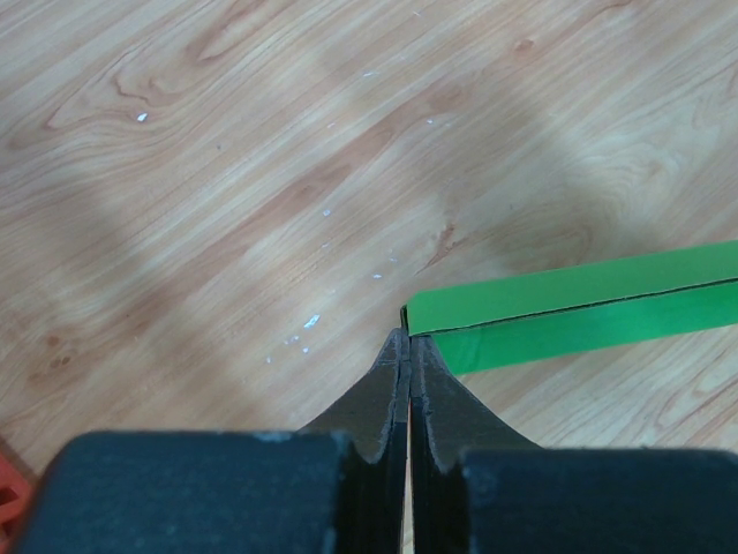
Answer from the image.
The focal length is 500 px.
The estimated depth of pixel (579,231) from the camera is 0.235 m.
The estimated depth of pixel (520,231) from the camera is 0.238 m.
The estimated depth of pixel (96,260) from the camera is 0.257 m.
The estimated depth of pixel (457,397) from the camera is 0.092 m.
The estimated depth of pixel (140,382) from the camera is 0.246 m.
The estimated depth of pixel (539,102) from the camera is 0.245 m.
